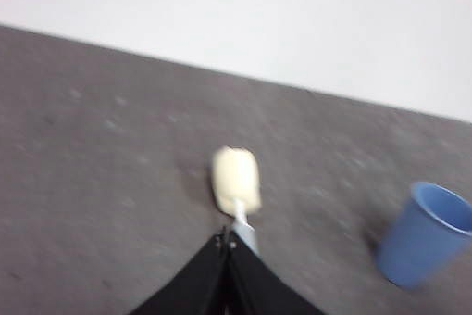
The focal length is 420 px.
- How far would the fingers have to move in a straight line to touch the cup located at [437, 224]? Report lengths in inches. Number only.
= 14.9
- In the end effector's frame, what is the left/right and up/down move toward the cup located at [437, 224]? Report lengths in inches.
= right by 8.7 and down by 5.7
